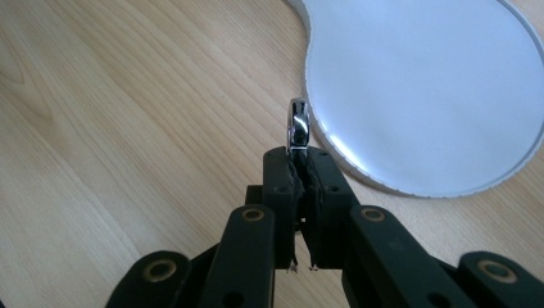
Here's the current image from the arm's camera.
Prompt: please estimate depth for the white base plate located at (424,82)
Use cm. Number only. If it isn't there, say "N/A".
Response: 19.5

